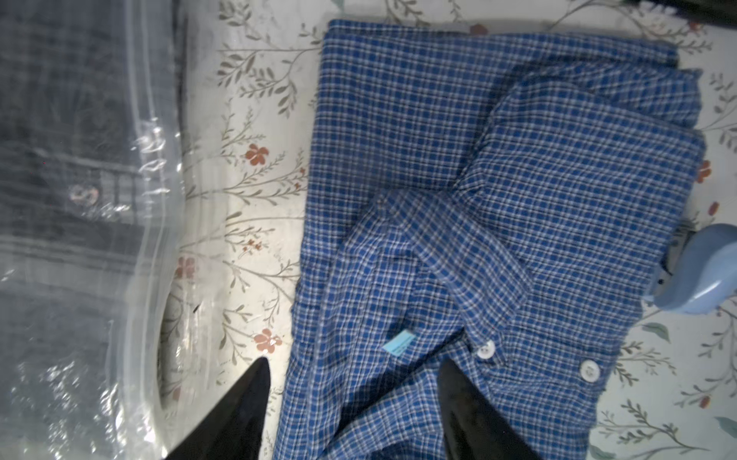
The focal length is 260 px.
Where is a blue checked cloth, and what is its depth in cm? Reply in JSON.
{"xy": [505, 160], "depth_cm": 15.1}
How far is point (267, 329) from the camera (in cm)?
18.7
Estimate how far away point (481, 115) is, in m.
0.15
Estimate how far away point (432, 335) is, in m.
0.16
